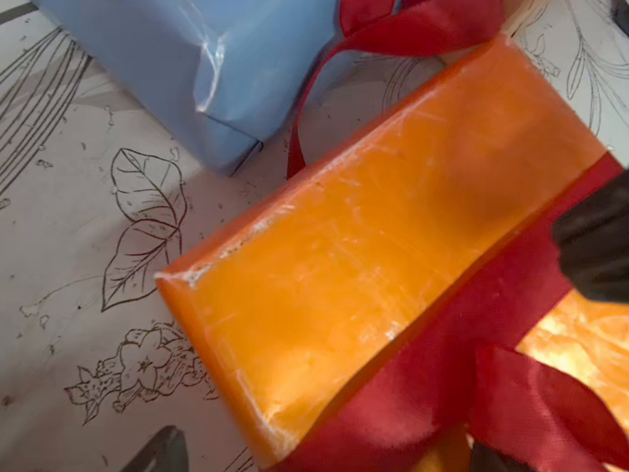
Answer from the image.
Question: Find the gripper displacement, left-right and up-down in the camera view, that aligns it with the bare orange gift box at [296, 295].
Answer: 0.8 cm left, 2.9 cm up.

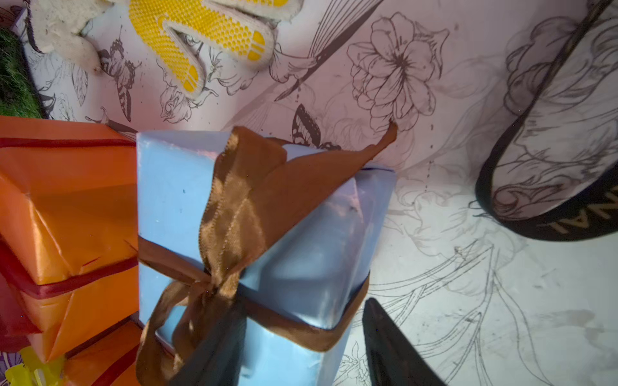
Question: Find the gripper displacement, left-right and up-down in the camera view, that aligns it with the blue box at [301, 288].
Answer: 0.1 cm left, 1.7 cm up.

